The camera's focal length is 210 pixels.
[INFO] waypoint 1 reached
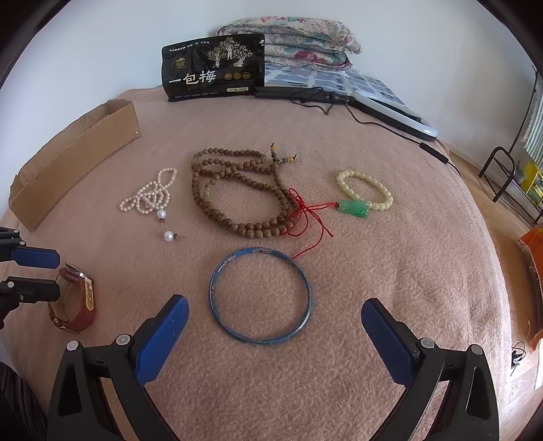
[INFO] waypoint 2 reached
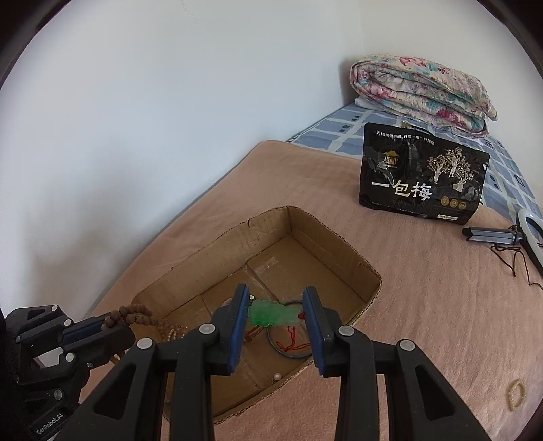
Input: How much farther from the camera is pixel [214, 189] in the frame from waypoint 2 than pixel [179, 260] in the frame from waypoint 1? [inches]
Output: 11.5 inches
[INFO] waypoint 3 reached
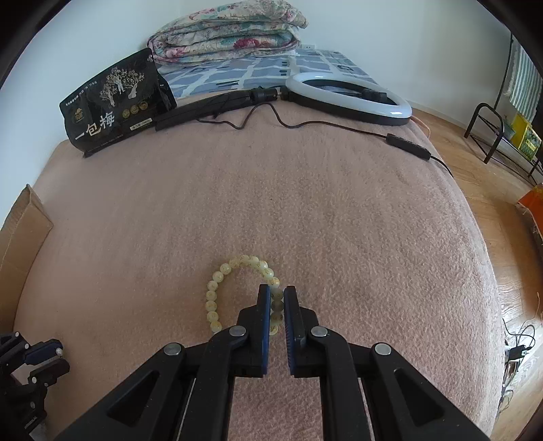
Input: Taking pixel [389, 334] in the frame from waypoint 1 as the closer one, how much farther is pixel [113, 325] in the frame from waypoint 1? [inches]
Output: 1.4 inches
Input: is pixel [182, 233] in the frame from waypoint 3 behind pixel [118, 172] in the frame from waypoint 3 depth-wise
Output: No
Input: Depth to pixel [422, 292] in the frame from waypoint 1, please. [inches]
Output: 5.6 inches
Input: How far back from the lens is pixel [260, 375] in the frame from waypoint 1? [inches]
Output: 4.2 inches
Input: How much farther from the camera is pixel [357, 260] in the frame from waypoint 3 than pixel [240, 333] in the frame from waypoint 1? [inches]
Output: 1.1 inches
